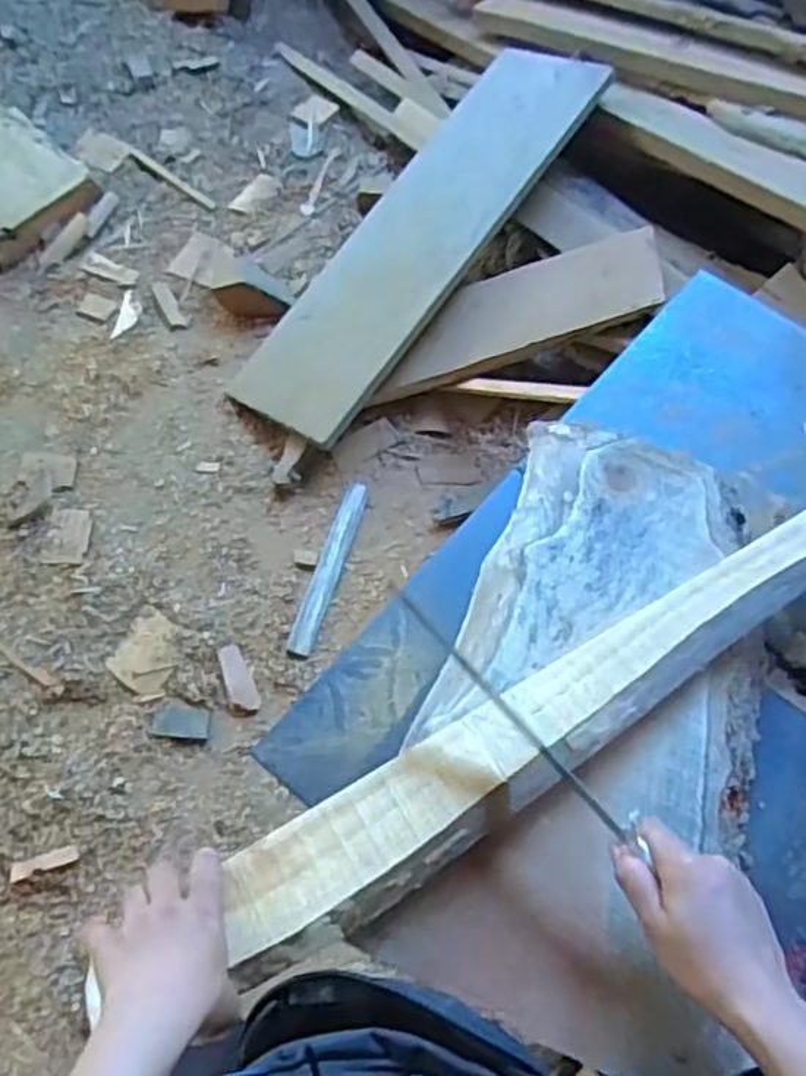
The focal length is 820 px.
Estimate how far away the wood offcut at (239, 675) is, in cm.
133.9
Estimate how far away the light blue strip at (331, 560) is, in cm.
144.0
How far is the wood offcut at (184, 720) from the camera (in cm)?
130.5
